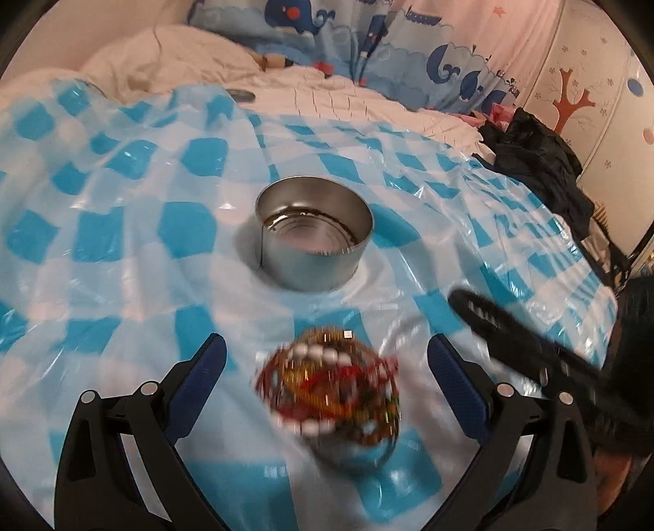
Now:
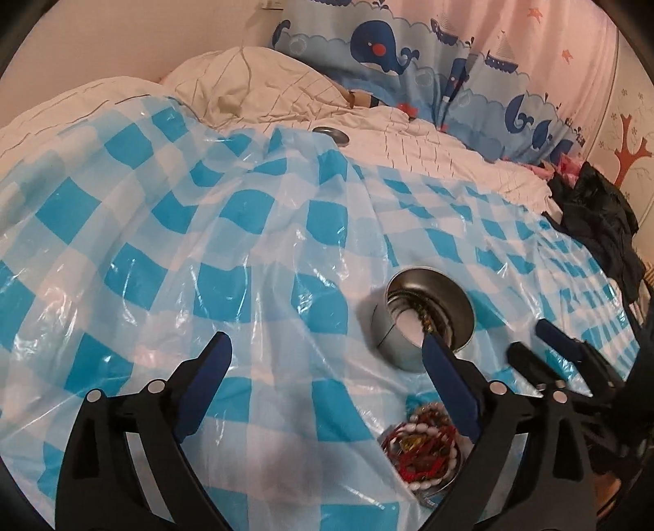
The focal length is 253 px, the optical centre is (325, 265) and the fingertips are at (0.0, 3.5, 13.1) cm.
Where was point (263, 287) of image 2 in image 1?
[133, 221]
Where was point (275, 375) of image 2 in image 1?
[143, 311]
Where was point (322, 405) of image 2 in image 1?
[184, 337]
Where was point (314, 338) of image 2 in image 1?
[179, 263]
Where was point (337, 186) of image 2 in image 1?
[220, 123]
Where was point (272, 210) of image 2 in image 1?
[153, 155]
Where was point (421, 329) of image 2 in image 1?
[314, 244]
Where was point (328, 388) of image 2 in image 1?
[190, 316]
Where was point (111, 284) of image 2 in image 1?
[12, 247]
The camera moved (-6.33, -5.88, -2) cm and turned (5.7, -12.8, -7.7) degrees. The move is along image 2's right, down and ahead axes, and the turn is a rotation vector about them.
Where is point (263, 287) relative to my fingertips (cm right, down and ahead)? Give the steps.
In image 1: (133, 221)
Lens distortion: too large to triangulate
Estimated depth ~ 22.5 cm
Right of the camera = (x - centre x) * depth / focal length = (263 - 325) * 22.5 / 253 = -5.5 cm
Down from the camera = (y - centre y) * depth / focal length = (287 - 265) * 22.5 / 253 = 2.0 cm
Offset = (right, down, depth) - fingertips = (-5.5, 2.0, 22.5) - (0.0, 3.5, 13.1) = (-5.5, -1.5, 9.4) cm
Between the fingers? no
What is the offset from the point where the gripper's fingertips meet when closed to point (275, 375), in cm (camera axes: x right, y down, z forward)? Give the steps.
In image 1: (143, 311)
Lens distortion: too large to triangulate
Estimated depth ~ 19.7 cm
Right of the camera ~ -4.2 cm
Down from the camera ~ 9.3 cm
Offset = (right, down, depth) - fingertips = (-4.2, 9.3, 19.7) - (0.0, 3.5, 13.1) = (-4.2, 5.8, 6.6) cm
Between the fingers? no
